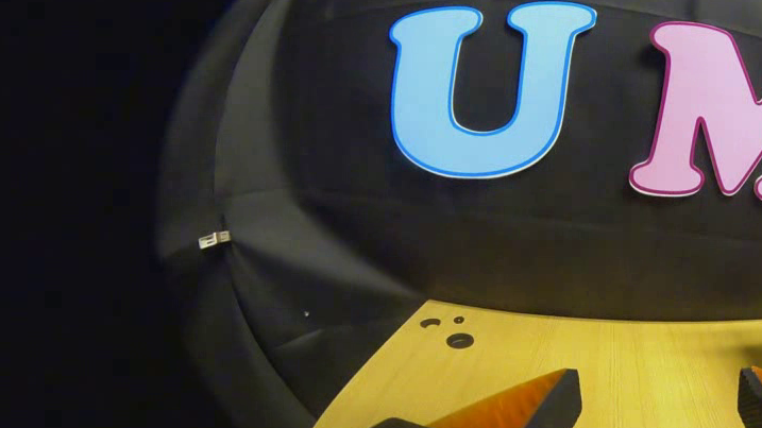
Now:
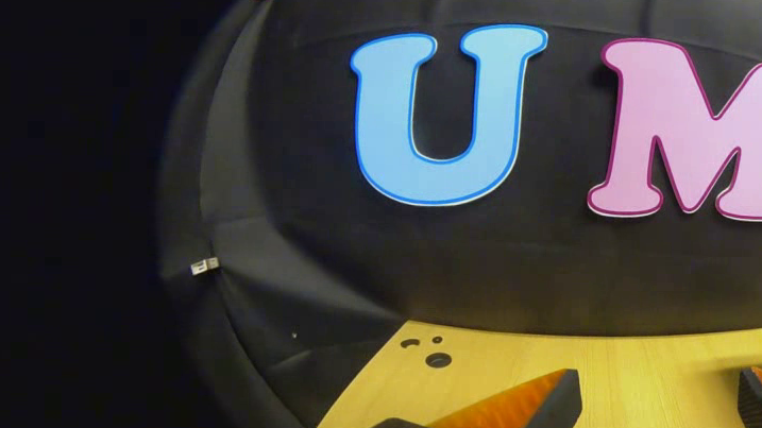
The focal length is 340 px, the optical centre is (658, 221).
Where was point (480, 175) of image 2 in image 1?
[521, 148]
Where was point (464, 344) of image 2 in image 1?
[488, 325]
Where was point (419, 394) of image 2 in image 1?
[437, 376]
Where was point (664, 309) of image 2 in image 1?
[696, 294]
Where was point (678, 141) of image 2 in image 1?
[721, 124]
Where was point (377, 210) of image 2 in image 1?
[408, 183]
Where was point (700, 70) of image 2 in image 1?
[745, 56]
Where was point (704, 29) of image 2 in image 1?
[748, 17]
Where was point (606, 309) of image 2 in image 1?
[637, 292]
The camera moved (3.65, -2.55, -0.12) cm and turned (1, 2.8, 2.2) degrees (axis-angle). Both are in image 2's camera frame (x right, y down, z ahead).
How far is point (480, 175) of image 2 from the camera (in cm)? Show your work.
Same point in image 1: (521, 148)
Lens distortion: too large to triangulate
Depth by eye: about 44.1 cm
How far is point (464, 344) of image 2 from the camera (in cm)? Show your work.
Same point in image 1: (488, 325)
Lens distortion: too large to triangulate
Depth by eye: about 55.8 cm
